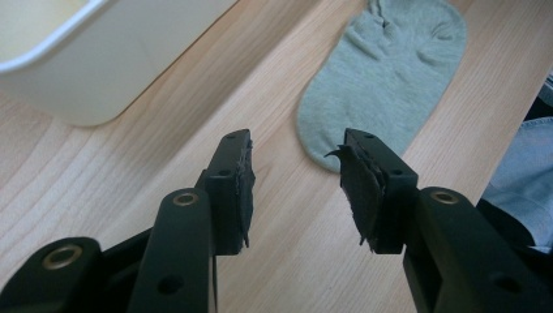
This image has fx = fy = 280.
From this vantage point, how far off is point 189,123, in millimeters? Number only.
178

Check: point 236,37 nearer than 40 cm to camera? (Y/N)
Y

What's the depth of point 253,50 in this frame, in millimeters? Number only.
195

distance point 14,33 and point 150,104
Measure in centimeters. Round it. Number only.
9

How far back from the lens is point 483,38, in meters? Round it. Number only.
0.22

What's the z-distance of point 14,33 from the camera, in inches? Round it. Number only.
7

